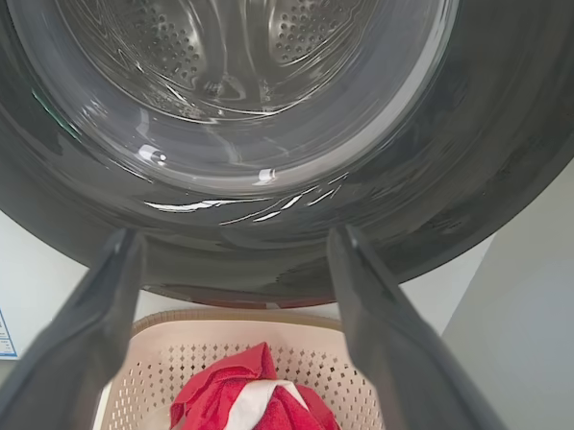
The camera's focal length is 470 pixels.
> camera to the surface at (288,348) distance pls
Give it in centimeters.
56.5 centimeters
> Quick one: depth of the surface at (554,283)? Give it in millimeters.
904 millimeters
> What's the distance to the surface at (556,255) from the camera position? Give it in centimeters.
97.7 centimeters
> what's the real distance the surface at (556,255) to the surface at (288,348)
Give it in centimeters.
67.6 centimeters
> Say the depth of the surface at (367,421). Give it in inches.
20.7 inches
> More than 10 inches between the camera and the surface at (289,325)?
yes
